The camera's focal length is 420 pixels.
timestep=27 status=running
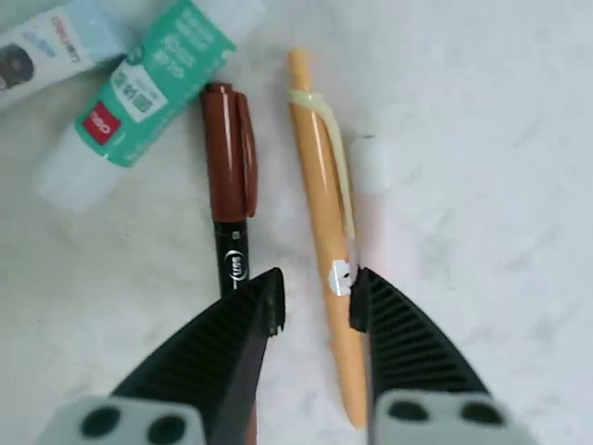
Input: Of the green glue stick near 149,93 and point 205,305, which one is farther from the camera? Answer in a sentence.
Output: For point 205,305 versus the green glue stick near 149,93, the deeper object is point 205,305.
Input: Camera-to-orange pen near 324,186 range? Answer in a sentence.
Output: The orange pen near 324,186 sits 14.0 centimeters from the camera.
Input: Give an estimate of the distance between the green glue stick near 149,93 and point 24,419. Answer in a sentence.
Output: distance from the green glue stick near 149,93 to point 24,419 is roughly 15.7 centimeters
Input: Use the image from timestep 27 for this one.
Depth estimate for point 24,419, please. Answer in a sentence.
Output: Point 24,419 is at a depth of 17.8 centimeters.
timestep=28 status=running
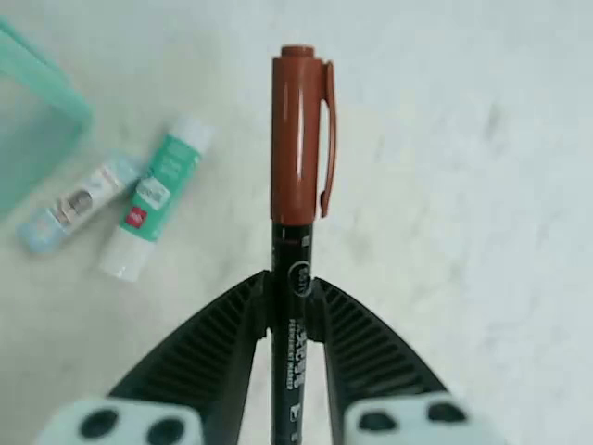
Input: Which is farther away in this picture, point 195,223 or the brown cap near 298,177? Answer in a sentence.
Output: Comparing point 195,223 with the brown cap near 298,177, the object at greater depth is point 195,223.
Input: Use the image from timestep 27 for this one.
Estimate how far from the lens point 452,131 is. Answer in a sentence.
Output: Measured from the camera, point 452,131 is 13.9 centimeters away.
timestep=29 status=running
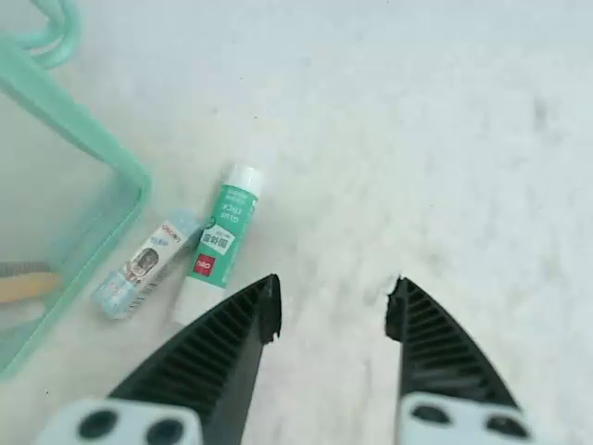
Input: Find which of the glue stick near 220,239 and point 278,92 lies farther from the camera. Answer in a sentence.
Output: From the camera's viewpoint, the farther of the glue stick near 220,239 and point 278,92 is point 278,92.
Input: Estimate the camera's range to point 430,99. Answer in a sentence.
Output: Point 430,99 lies at roughly 23.1 centimeters from the camera.
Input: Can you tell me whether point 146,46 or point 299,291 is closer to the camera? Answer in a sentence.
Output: Weighing point 146,46 against point 299,291 for camera distance, the nearer is point 299,291.
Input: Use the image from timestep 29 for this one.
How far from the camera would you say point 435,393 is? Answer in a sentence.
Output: The range from the camera to point 435,393 is 8.3 centimeters.
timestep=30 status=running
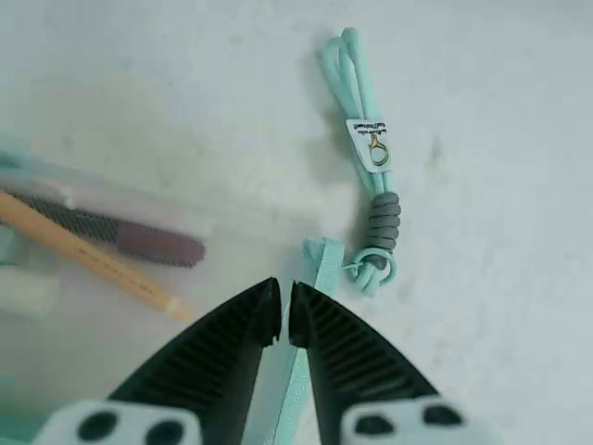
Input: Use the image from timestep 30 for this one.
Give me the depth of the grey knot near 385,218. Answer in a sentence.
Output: In camera coordinates, the grey knot near 385,218 has a depth of 21.8 centimeters.
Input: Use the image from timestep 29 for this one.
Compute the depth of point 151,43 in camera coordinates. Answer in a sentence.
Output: The scene depth at point 151,43 is 25.3 centimeters.
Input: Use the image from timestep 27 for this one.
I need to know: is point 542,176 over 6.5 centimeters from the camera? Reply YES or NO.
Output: YES
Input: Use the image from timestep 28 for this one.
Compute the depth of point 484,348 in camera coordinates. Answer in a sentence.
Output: The z-distance from the camera to point 484,348 is 22.7 centimeters.
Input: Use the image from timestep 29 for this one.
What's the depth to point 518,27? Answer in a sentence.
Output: Point 518,27 is at a depth of 23.7 centimeters.
